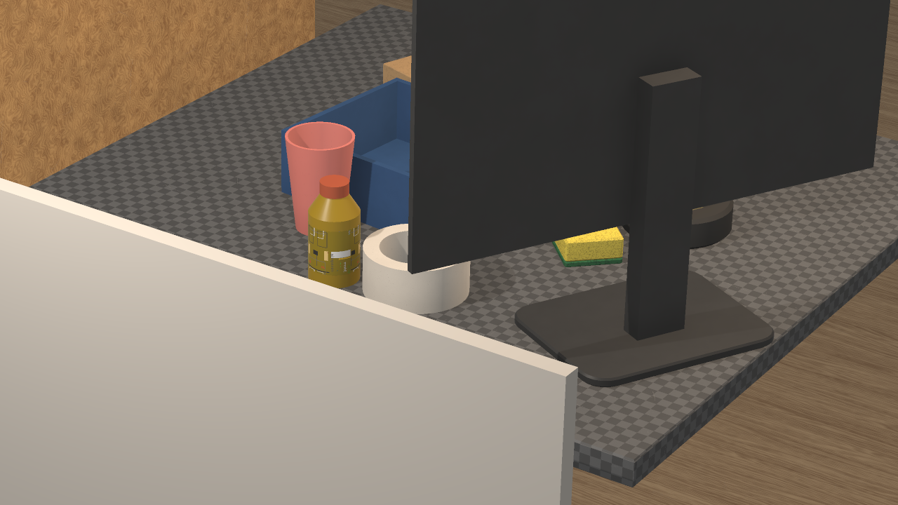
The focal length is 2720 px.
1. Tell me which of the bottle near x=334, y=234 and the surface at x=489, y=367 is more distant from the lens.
bottle near x=334, y=234
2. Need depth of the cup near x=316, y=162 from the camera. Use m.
2.83
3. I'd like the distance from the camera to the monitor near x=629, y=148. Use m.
2.60
